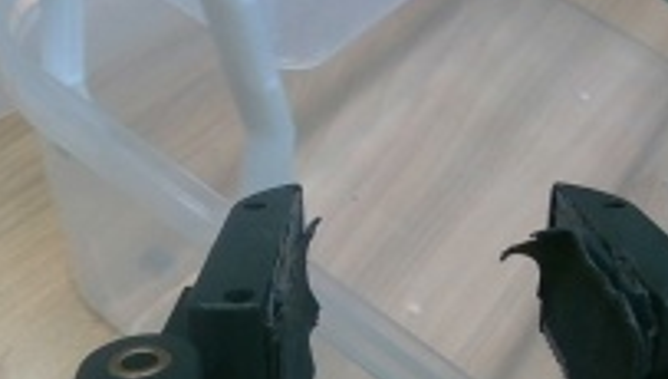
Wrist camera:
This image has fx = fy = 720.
Looking through the camera, the surface at x=70, y=90 is about 157 millimeters away.
The distance from the camera to the surface at x=136, y=278 comes out to 204 millimeters.
The vector from the surface at x=544, y=354 to the surface at x=406, y=156 has a length of 102 millimeters.
The distance from the camera to the surface at x=485, y=298 comes out to 267 millimeters.
In this image, the depth of the surface at x=166, y=209 is roughly 150 millimeters.
Comparing how far the surface at x=544, y=354 and the surface at x=406, y=156 are from the camera, the farther is the surface at x=406, y=156.
The range from the camera to the surface at x=235, y=126 is 302 millimeters.
